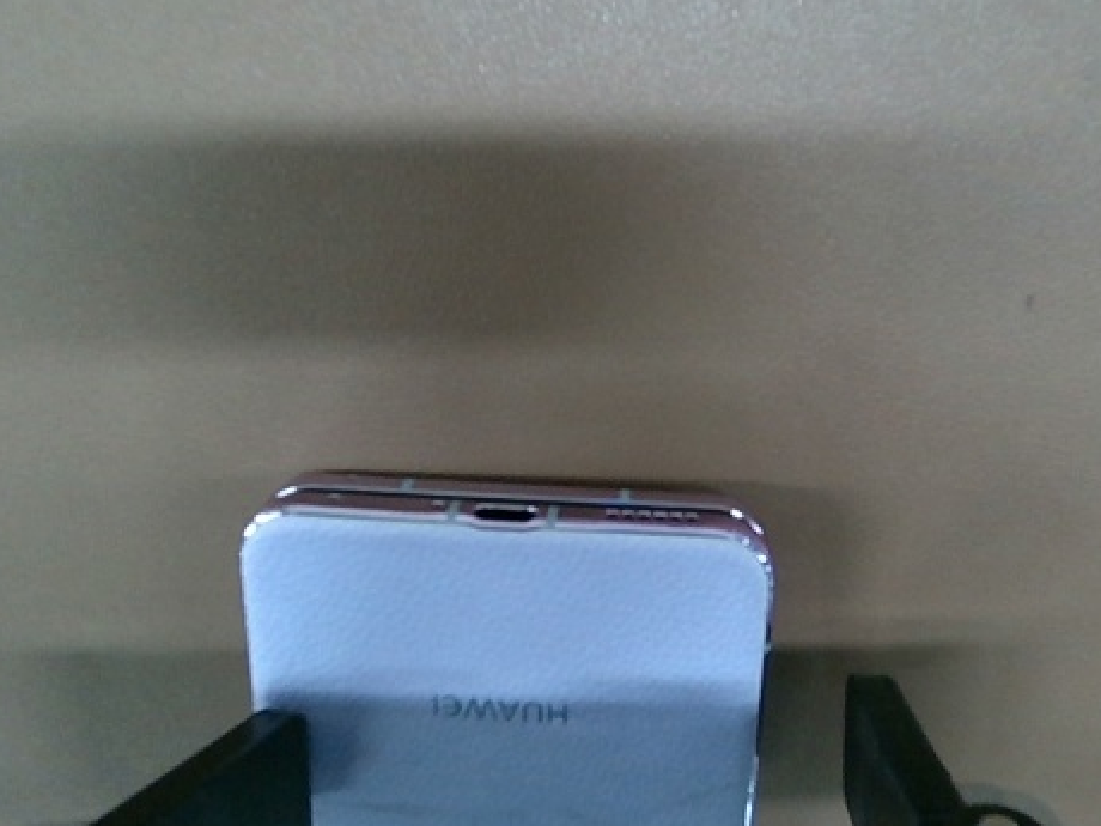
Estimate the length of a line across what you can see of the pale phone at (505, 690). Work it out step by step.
Actual size ≈ 7.2 cm
Edge pixels: (254, 690), (759, 690)
Size in pixels = 759 - 254 = 505 px
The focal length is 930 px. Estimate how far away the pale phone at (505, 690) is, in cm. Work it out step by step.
Distance = focal length * actual size / size in pixels = 930 * 7.2 / 505 = 13.3 cm
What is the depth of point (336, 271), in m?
0.128
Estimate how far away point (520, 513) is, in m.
0.127
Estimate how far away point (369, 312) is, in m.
0.130
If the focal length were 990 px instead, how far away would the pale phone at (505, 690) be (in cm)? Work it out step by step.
Distance = focal length * actual size / size in pixels = 990 * 7.2 / 505 = 14.1 cm
